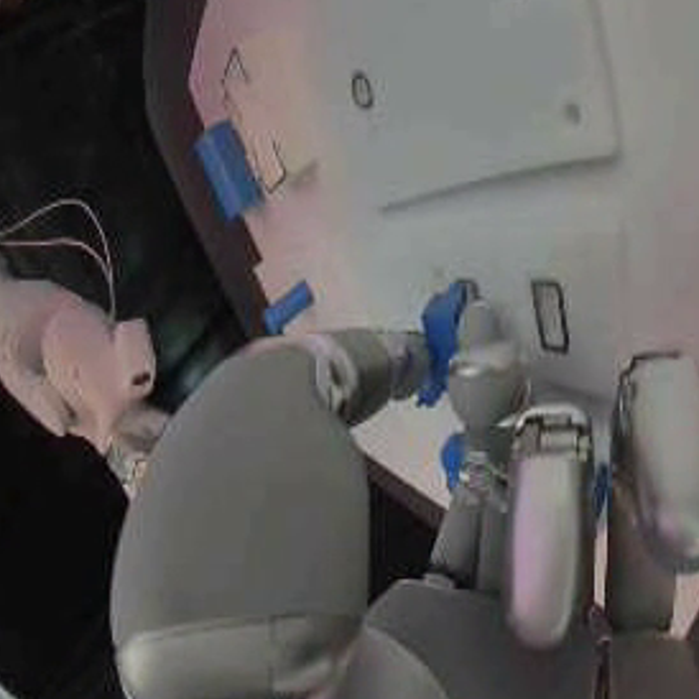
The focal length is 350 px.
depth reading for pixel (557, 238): 4 inches
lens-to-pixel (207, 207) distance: 18 inches
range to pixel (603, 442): 4 inches
